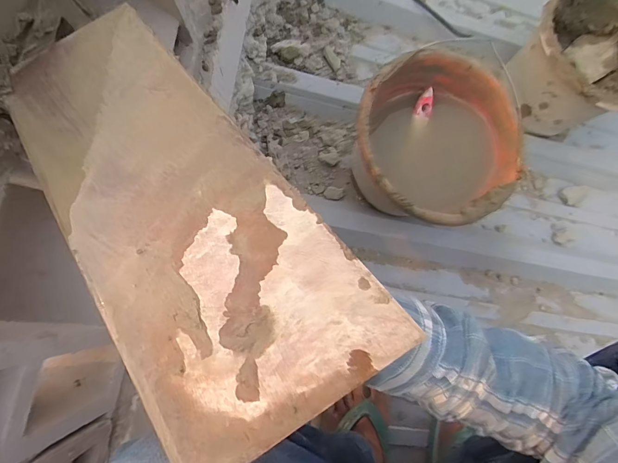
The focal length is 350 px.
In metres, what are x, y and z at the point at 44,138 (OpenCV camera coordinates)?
(-0.129, -0.046, 0.173)

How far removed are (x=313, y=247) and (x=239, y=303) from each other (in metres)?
0.042

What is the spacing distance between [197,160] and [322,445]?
0.316 metres

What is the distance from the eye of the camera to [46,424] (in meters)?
0.251

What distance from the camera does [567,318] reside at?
675 millimetres

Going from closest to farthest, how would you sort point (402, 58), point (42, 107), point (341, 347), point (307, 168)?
point (341, 347), point (42, 107), point (402, 58), point (307, 168)

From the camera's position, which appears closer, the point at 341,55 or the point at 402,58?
the point at 402,58

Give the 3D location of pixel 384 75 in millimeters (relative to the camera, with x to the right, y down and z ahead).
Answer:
(97, -200, 453)

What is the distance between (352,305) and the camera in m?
0.157

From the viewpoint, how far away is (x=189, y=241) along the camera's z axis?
0.164m

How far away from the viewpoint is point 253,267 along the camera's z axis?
16.1 cm

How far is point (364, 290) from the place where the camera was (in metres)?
0.158

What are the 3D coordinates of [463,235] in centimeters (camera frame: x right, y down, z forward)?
(27.7, 0.7, 63.8)

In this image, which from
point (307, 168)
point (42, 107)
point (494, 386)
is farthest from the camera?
point (307, 168)

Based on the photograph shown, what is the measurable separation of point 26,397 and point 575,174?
35.85 inches

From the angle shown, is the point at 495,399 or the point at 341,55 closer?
the point at 495,399

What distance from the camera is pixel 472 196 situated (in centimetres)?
54.6

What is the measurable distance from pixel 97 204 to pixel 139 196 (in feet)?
0.066

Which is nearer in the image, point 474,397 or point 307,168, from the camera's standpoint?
point 474,397

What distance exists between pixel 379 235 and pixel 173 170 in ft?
1.593

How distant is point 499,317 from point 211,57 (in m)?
0.631

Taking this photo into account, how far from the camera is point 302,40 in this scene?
619mm

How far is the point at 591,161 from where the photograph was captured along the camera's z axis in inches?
30.78
